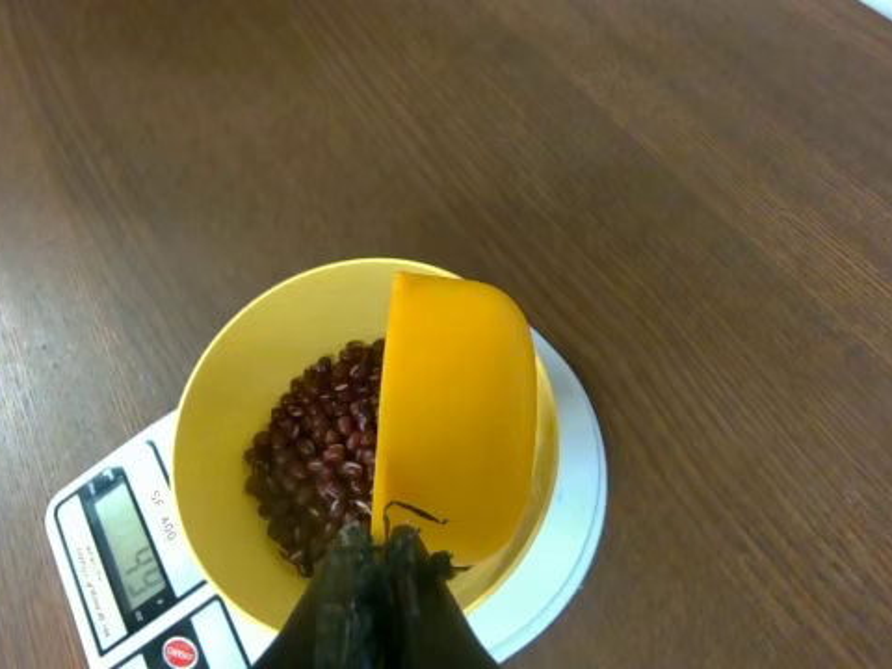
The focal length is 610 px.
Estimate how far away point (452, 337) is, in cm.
11.3
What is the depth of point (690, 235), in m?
0.28
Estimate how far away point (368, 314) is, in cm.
22.8
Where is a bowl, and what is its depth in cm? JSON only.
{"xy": [326, 309], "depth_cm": 22.4}
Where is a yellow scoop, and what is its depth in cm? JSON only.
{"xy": [458, 368], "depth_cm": 11.0}
